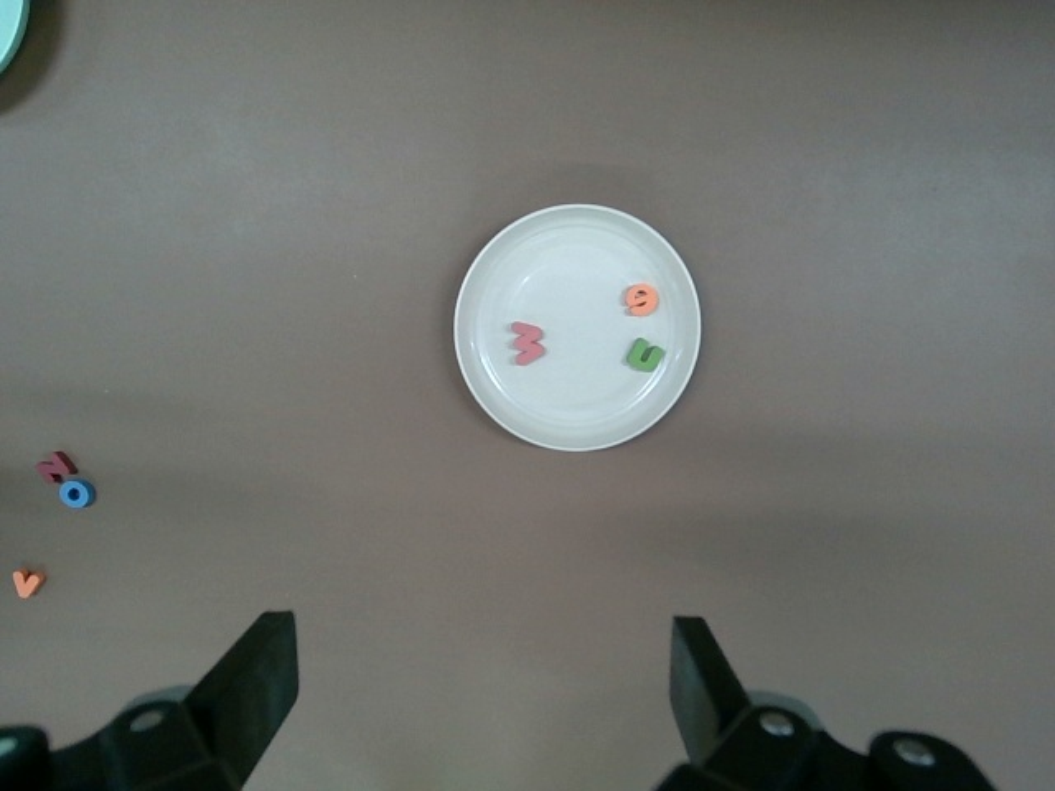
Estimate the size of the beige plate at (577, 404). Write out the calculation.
Actual span ≈ 19.9 cm
Edge pixels: (454, 328), (701, 328)
Span in the image = 701 - 454 = 247 px
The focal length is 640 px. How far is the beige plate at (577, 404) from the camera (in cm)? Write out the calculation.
Depth = focal length * actual span / span in the image = 640 * 19.9 / 247 = 51.6 cm
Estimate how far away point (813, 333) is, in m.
0.537
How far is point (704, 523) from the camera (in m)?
0.566
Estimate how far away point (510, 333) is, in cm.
53.2
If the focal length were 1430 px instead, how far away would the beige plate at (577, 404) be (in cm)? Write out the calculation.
Depth = focal length * actual span / span in the image = 1430 * 19.9 / 247 = 115.2 cm
